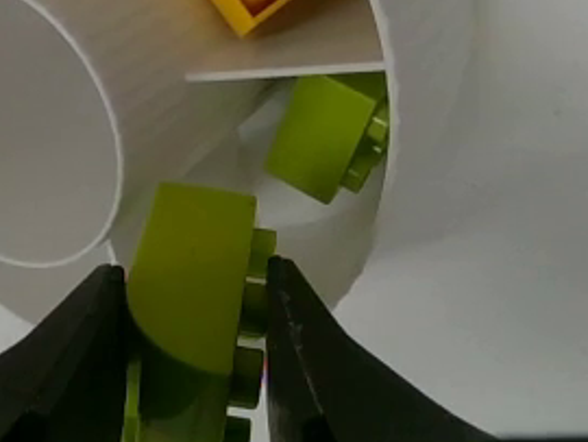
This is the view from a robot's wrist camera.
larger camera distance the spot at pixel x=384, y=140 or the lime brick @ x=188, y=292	The spot at pixel x=384, y=140.
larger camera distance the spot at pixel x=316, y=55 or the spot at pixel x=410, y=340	The spot at pixel x=410, y=340.
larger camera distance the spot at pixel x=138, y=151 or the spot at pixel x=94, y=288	The spot at pixel x=138, y=151.
